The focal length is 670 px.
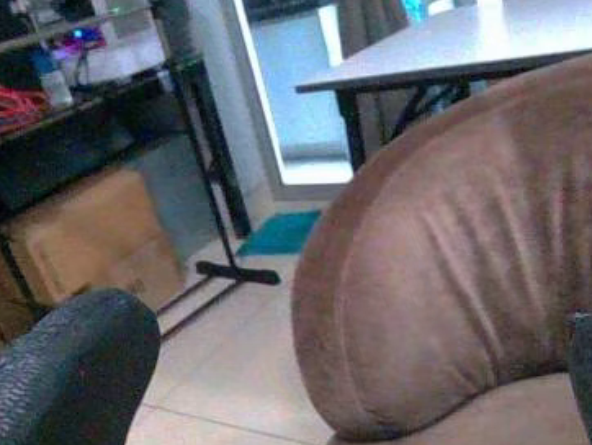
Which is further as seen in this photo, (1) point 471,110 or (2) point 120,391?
(1) point 471,110

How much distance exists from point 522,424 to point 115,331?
0.738 metres

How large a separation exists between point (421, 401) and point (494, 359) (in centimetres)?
11.4

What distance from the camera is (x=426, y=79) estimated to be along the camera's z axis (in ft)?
3.431

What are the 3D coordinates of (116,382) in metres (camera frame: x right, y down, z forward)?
(-0.023, 0.020, 0.084)

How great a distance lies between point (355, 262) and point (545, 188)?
0.806ft

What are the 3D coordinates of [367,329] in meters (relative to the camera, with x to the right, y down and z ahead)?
(0.081, 0.122, 0.744)

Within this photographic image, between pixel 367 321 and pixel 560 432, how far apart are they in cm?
24.2

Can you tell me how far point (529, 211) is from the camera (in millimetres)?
795

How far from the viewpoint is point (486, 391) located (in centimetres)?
81.8

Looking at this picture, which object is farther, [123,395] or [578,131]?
[578,131]

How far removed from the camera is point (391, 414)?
2.492ft

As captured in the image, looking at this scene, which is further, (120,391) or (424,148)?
(424,148)

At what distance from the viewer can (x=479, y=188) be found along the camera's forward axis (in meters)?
0.803

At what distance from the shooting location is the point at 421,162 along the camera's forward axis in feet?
2.671

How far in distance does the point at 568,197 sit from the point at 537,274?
0.318 feet

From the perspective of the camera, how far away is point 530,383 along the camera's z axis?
81.2cm

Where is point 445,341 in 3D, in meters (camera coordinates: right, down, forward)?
(0.178, 0.142, 0.781)

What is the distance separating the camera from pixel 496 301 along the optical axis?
797mm

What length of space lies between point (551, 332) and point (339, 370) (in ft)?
0.898

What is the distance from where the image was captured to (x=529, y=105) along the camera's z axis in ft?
2.697
